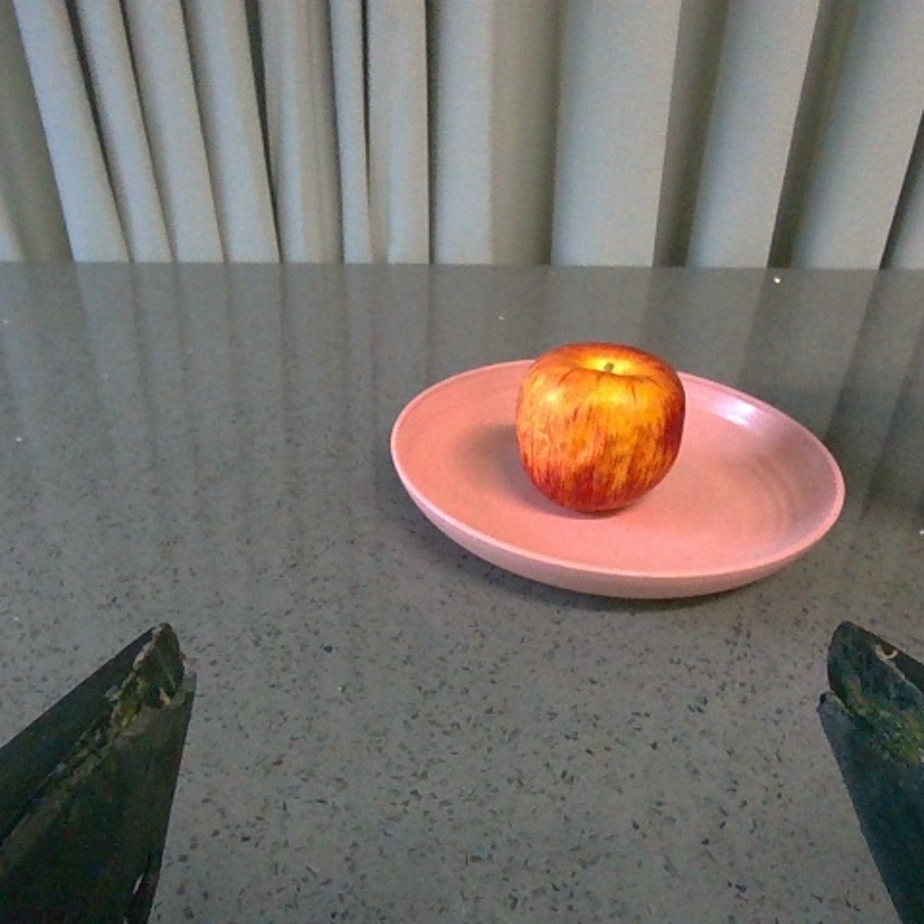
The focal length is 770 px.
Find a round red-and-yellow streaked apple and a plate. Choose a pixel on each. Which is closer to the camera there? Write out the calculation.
Round red-and-yellow streaked apple: at (601, 405), depth ≈ 29.3 cm
Plate: at (751, 491), depth ≈ 34.4 cm
Depths: 29.3 < 34.4
Closer to the camera: round red-and-yellow streaked apple
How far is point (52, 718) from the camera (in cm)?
7.8
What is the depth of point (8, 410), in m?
0.431
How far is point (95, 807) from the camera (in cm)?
7.6
